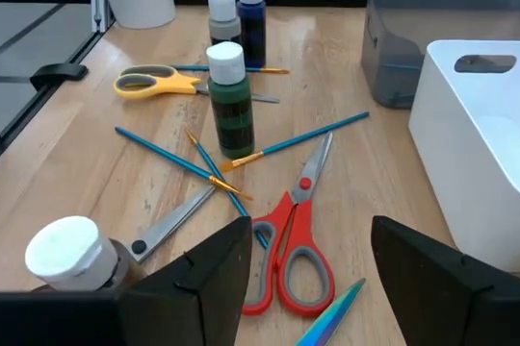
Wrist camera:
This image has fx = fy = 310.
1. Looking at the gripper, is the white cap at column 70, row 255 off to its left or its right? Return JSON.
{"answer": "left"}
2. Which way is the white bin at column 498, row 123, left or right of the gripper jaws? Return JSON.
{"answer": "right"}
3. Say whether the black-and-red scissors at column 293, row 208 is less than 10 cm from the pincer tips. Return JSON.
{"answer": false}
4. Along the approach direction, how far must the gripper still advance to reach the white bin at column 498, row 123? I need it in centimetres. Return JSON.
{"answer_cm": 22.9}
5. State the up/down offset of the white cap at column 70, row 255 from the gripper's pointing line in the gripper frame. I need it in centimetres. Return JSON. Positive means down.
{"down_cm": 1.5}
